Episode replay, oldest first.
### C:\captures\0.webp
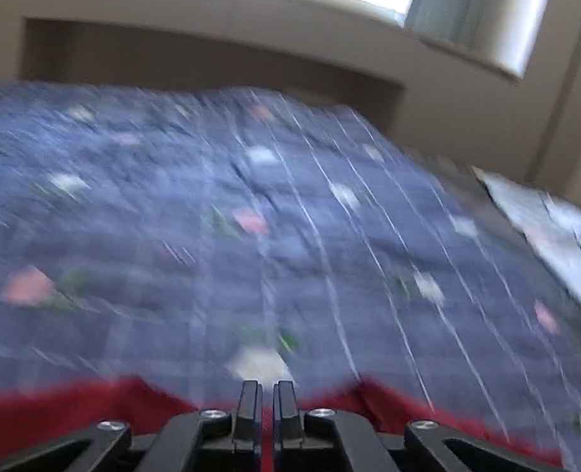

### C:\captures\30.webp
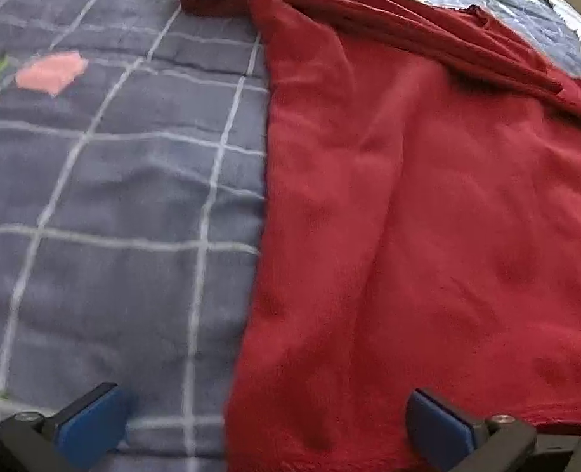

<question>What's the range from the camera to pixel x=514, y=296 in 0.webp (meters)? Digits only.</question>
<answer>0.58</answer>
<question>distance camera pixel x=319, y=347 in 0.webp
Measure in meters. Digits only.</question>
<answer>0.41</answer>
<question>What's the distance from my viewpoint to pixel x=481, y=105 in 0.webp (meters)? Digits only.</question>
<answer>1.75</answer>
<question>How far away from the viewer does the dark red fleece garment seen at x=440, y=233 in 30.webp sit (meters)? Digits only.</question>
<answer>0.24</answer>
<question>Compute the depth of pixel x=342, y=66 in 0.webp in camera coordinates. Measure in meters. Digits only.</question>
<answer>1.60</answer>
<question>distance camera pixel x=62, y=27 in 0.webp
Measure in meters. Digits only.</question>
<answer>1.51</answer>
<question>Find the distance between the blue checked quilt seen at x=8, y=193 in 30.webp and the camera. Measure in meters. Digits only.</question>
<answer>0.18</answer>
